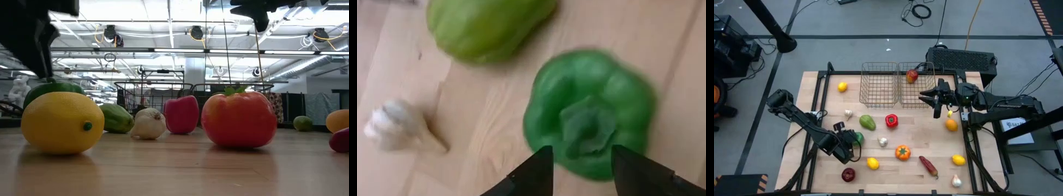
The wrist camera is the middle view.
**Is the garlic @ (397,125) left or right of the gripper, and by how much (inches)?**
Left by 5.6 in.

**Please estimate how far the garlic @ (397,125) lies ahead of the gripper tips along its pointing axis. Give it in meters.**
0.083 m.

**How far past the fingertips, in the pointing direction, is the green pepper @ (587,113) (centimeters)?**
1.8 cm.

